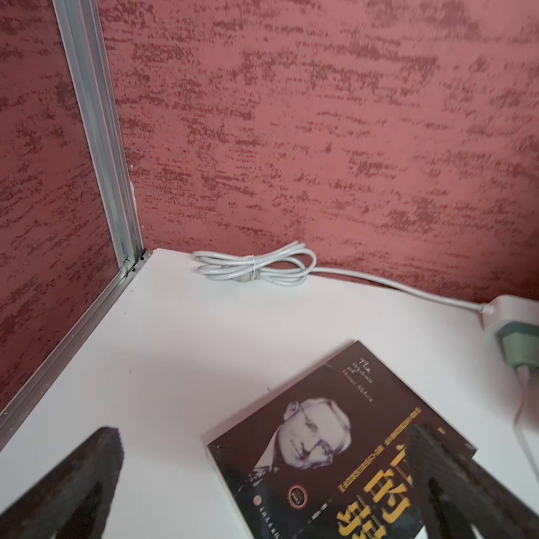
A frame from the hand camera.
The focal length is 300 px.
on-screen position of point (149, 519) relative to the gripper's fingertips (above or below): Below.
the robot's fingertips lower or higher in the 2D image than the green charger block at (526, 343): Lower.
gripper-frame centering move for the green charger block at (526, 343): Right by 12.4 inches and down by 6.1 inches.
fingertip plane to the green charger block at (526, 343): 8.8 inches.
